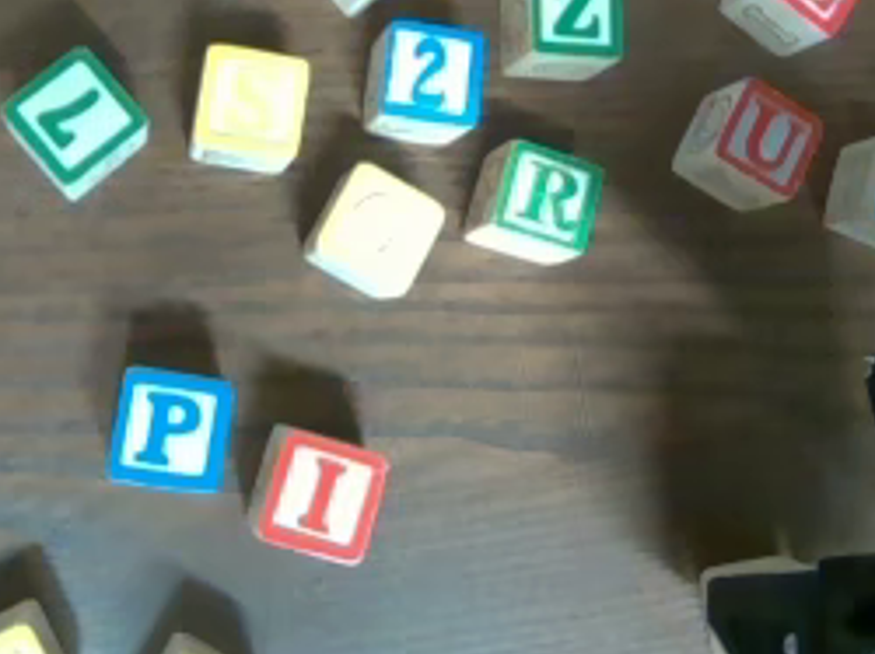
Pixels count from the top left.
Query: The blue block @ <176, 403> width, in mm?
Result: ~29 mm
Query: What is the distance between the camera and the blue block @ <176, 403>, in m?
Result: ~0.311 m
